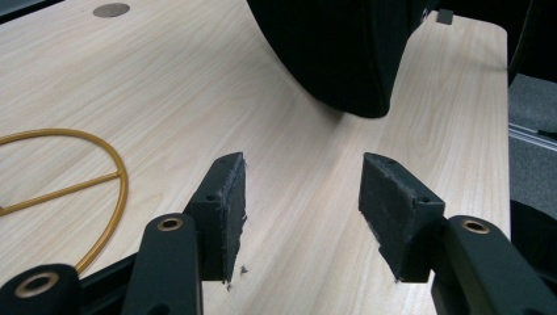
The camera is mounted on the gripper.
Is the surface at (439, 260) at a shallower depth than the surface at (389, 160)? Answer: Yep.
Is the surface at (280, 156) at a shallower depth than the surface at (465, 105)? Answer: Yep.
Is the surface at (359, 146) at a shallower depth than the surface at (193, 208)? Answer: Nope.
Distance of the surface at (191, 126) from the lens? Answer: Approx. 26.0 centimetres.
Estimate the real-world distance between the surface at (389, 160) and the surface at (280, 156). Answer: Approx. 14.9 centimetres.
If I drew a straight line from the surface at (439, 260) to the surface at (193, 208), how long would it be? Answer: Approx. 6.4 centimetres.
